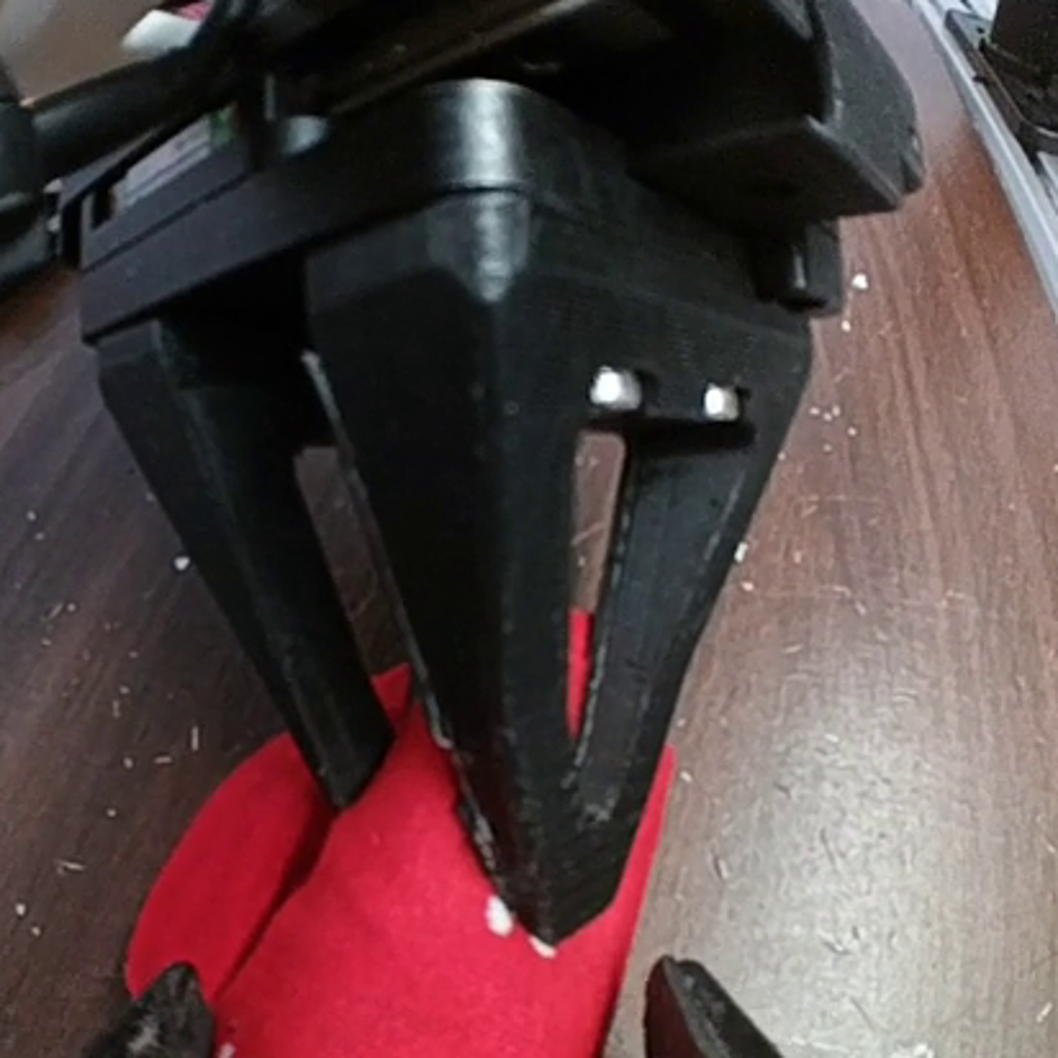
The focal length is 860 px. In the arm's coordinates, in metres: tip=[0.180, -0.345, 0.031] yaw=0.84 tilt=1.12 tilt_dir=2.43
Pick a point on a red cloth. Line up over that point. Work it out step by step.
Red cloth: pixel (396, 1015)
Going straight down, the gripper lands at: (431, 1005)
Error right in the picture ≈ -0.004 m
Error up in the picture ≈ -0.003 m
Picture right, in the arm's axes = (cos(yaw), sin(yaw)) = (cos(0.84), sin(0.84)) = (0.667, 0.745)
Picture up, in the arm's axes = (-sin(yaw), cos(yaw)) = (-0.745, 0.667)
Move = error right · picture right + error up · picture up = -0.004 · (0.667, 0.745) + (-0.003) · (-0.745, 0.667) = (0.000, -0.005) m
Target = tip + move = (0.180, -0.345) + (0.000, -0.005) = (0.180, -0.350) m
Distance to move = √(0.000² + (-0.005)²) = 0.005 m
Lined up before the move (within 0.02 m)? 0.005 < 0.02, so yes
